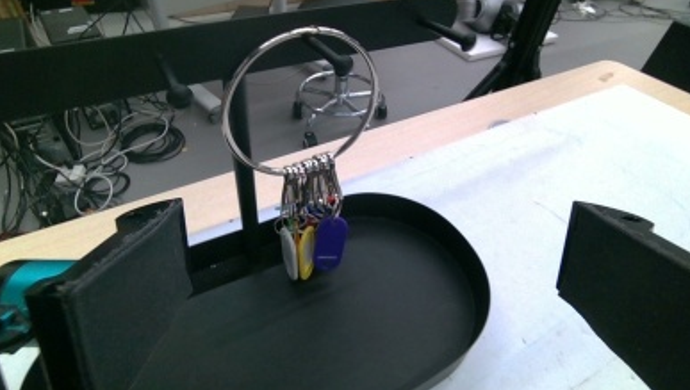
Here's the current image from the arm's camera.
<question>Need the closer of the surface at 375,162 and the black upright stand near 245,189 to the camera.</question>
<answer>Closer: the black upright stand near 245,189</answer>
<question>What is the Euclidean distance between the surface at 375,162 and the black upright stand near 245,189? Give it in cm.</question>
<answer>Approximately 21.0 cm.</answer>
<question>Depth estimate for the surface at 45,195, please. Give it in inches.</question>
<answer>The depth is 44.9 in.</answer>
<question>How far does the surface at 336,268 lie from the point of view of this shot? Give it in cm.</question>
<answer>Its depth is about 30.9 cm.</answer>
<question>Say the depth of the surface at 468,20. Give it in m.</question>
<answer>About 2.207 m.</answer>
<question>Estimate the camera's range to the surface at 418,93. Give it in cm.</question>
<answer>Maybe 181.6 cm.</answer>
